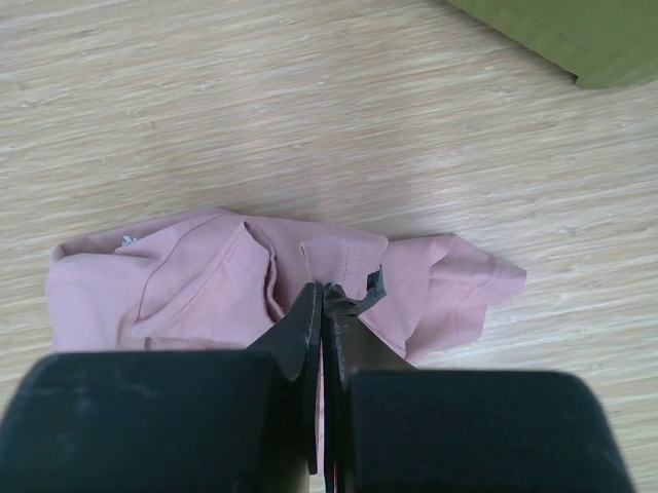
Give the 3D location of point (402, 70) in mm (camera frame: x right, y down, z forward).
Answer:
(61, -149, 339)

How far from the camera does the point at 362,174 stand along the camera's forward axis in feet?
1.126

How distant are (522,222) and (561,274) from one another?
56 millimetres

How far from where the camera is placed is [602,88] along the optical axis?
32.7cm

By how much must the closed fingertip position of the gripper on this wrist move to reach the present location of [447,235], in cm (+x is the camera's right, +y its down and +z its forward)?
(9.8, -2.6, 18.0)

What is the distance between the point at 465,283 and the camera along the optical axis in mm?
324

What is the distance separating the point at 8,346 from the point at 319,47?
1.258ft

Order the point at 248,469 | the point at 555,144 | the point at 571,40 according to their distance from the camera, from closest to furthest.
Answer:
1. the point at 248,469
2. the point at 571,40
3. the point at 555,144

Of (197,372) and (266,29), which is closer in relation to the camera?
(197,372)

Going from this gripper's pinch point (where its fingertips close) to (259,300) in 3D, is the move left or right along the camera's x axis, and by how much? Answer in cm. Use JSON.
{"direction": "left", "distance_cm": 5.3}

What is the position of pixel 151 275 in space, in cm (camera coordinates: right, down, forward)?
(-13.9, 2.3, 31.1)

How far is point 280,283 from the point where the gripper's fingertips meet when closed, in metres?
0.176

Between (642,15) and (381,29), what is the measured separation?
183 millimetres

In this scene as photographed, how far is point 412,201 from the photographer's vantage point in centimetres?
34.2

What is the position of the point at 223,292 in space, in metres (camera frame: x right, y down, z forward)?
(-0.084, 0.036, 0.316)

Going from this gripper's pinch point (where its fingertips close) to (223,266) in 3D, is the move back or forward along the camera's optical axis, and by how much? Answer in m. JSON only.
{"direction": "forward", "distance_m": 0.161}

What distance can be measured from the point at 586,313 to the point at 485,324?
0.085 meters

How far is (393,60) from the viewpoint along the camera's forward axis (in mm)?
340

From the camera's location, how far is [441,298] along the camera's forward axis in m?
0.338

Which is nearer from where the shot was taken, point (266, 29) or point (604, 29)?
point (604, 29)

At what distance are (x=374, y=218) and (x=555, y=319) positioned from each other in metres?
0.177

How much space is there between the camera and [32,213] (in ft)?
1.167

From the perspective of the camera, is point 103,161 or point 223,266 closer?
point 223,266

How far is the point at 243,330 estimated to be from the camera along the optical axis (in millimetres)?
320

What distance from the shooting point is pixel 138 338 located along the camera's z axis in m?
0.319

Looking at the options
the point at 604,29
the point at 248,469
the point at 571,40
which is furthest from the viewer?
the point at 571,40

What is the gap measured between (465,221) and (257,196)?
178 mm
